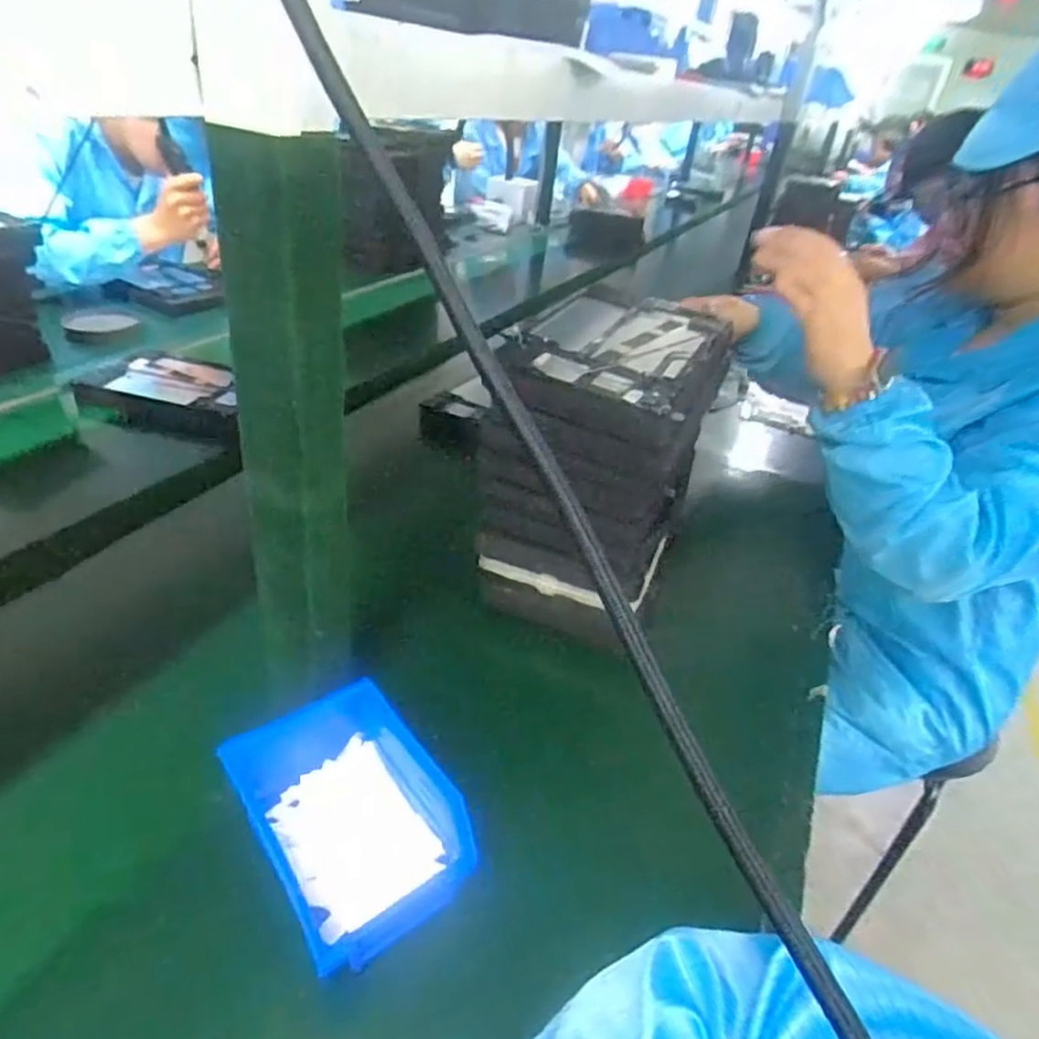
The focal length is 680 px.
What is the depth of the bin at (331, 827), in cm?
44.7
